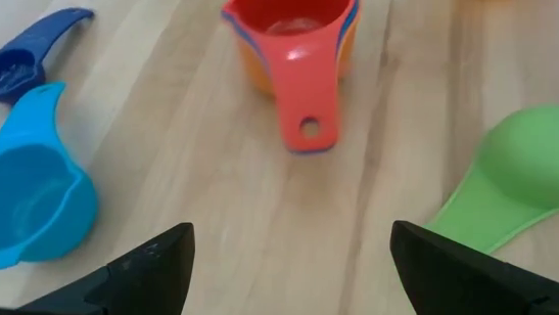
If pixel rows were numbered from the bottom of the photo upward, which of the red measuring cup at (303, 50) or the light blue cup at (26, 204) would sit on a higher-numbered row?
The red measuring cup

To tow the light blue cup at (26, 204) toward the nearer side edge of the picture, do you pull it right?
No

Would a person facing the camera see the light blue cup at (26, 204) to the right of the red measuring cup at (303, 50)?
Yes

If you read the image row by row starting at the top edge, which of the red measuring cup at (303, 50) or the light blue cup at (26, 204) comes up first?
The red measuring cup

